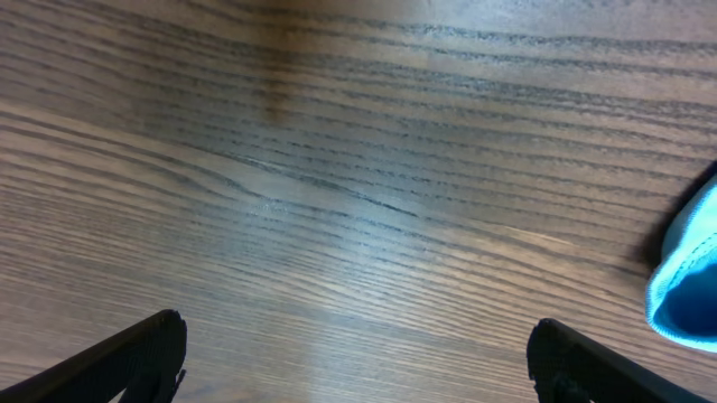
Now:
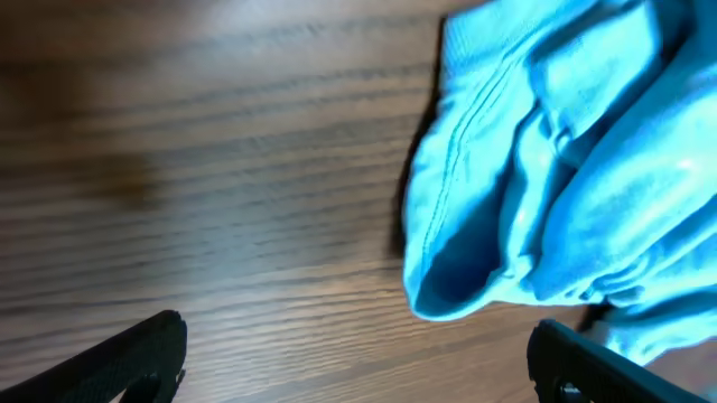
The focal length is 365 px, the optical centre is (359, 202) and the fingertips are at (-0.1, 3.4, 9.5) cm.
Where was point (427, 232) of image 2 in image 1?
[696, 248]
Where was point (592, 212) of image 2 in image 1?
out of view
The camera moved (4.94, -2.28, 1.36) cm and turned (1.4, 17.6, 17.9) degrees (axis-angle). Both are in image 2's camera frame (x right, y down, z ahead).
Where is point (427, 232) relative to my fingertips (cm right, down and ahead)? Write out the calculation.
In image 1: (696, 248)
Lens distortion: small
Without the rotation = (696, 248) rotated by (-1.4, -17.6, -17.9) degrees = (531, 177)
Shift in x = 531 - 427 = 104 px
Pixels from centre = 531 - 359 = 172 px
Depth = (focal length * move right - pixels from centre * move ahead) / shift = (365 * 4.94 - 172 * 1.36) / 104 = (1803.1 - 233.92) / 104 = 1569.18 / 104 = 15.1 cm
Right of the camera = (x - centre x) * depth / focal length = (427 - 359) * 15.1 / 365 = 2.8 cm
Down from the camera = (y - centre y) * depth / focal length = (232 - 202) * 15.1 / 365 = 1.2 cm
From the fingertips = (right, down, depth) - fingertips = (2.8, 1.2, 15.1) - (-0.1, 3.4, 9.5) = (2.9, -2.2, 5.6) cm
Between the fingers? no
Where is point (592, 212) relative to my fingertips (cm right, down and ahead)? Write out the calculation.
In image 1: out of view, so can't triangulate
Depth by eye ≈ 15.7 cm
Right of the camera = (x - centre x) * depth / focal length = (592 - 359) * 15.7 / 365 = 10.0 cm
Down from the camera = (y - centre y) * depth / focal length = (212 - 202) * 15.7 / 365 = 0.4 cm
From the fingertips = (right, down, depth) - fingertips = (10.0, 0.4, 15.7) - (-0.1, 3.4, 9.5) = (10.1, -3.0, 6.2) cm
Between the fingers? no
